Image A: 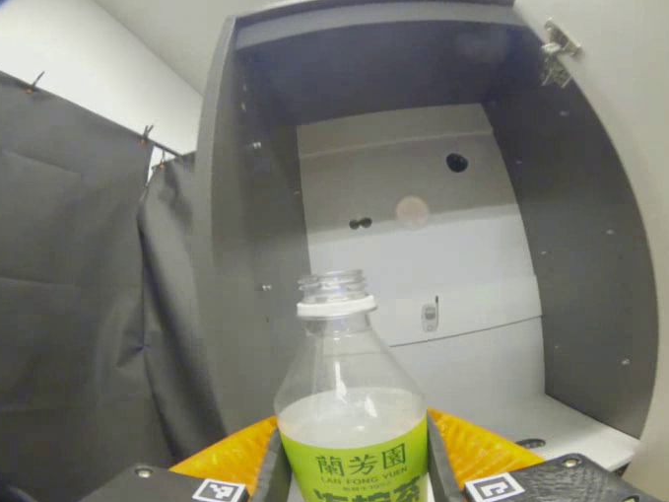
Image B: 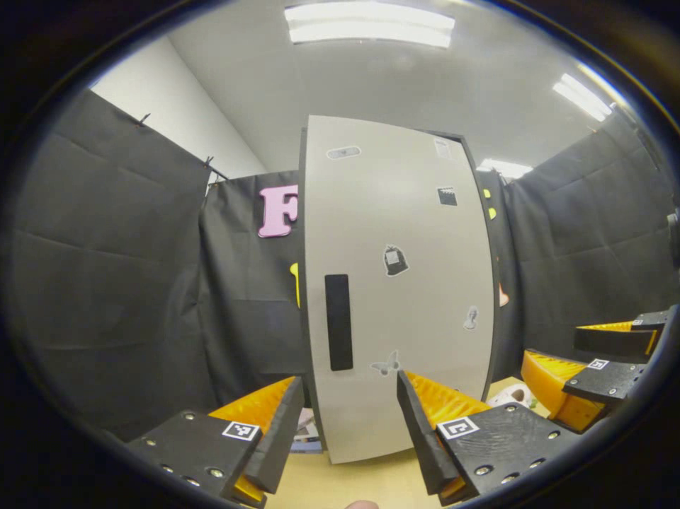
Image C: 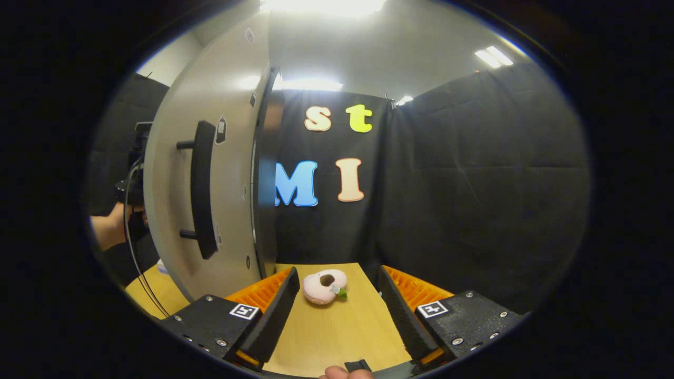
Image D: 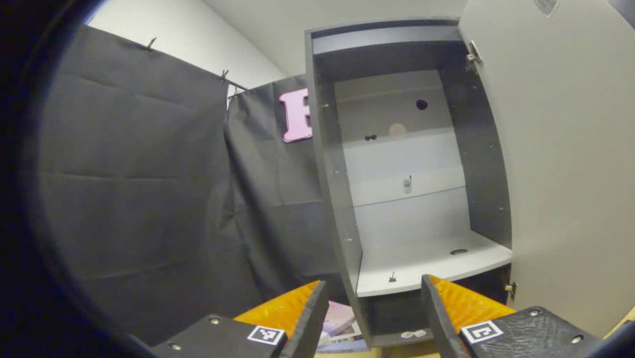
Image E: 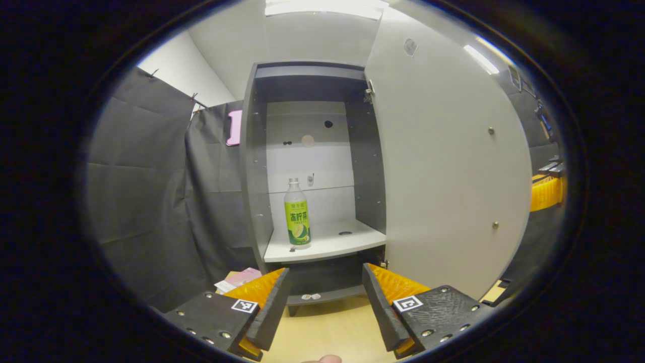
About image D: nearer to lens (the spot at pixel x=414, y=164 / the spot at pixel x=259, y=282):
the spot at pixel x=414, y=164
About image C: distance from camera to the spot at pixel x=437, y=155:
0.781m
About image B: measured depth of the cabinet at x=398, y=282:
0.376m
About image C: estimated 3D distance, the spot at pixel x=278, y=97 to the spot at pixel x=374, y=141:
0.825m
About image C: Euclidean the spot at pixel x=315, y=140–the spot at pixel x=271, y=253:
0.837m
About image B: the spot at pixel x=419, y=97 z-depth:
1.657m
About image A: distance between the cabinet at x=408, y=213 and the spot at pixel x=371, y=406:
0.468m
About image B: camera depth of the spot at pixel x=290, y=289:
1.086m
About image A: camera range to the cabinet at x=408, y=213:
0.532m
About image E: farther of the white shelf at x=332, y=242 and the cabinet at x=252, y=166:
the white shelf
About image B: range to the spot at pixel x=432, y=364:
0.357m
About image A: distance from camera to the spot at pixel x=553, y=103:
0.299m
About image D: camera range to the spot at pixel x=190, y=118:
1.066m
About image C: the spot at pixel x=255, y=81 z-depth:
0.281m
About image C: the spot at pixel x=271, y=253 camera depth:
0.582m
